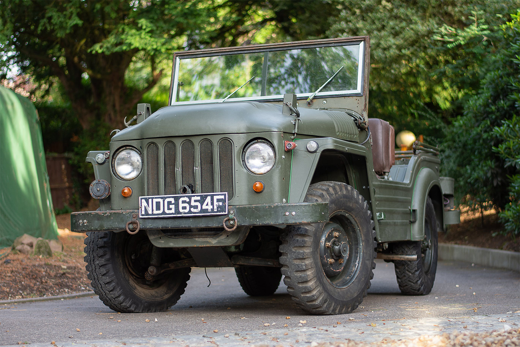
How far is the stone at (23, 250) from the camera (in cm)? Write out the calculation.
Edges: (16, 246), (31, 253)
True size ≈ 26.5 cm
Apparent size = √((31 − 16)² + (253 − 246)²) = 17 px
Focal length ≈ 620 px
Depth = focal length × true size ÷ apparent size = 620 × 26.5 ÷ 17 = 966.5 cm
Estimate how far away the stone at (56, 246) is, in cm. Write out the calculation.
Edges: (49, 245), (63, 245)
True size ≈ 24.1 cm
Apparent size = 63 − 49 = 14 px
Depth = focal length × true size ÷ apparent size = 620 × 24.1 ÷ 14 = 1067.3 cm
